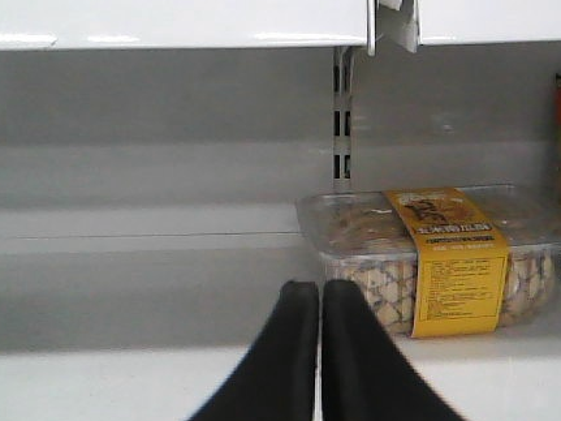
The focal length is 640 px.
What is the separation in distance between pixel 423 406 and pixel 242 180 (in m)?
0.647

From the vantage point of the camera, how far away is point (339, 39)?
1.093 ft

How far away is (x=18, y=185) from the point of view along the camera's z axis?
72.8cm

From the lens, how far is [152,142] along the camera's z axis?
2.319 ft

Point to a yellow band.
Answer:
(443, 258)

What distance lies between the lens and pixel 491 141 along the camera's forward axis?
0.696 metres

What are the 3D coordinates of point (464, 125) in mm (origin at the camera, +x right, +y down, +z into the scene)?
(200, -92, 691)

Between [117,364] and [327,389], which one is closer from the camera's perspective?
[327,389]

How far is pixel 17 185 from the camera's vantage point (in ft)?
2.388

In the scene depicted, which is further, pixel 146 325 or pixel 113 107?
pixel 113 107

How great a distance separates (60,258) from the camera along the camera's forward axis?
0.729 meters

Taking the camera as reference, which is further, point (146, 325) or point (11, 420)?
point (146, 325)

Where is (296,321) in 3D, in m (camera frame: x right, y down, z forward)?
(0.002, 0.017, 0.100)

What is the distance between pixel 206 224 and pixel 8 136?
22.9cm

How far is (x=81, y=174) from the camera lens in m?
0.721

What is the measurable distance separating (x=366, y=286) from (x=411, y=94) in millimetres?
238

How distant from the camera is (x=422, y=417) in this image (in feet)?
0.246

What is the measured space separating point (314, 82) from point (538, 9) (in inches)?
15.77
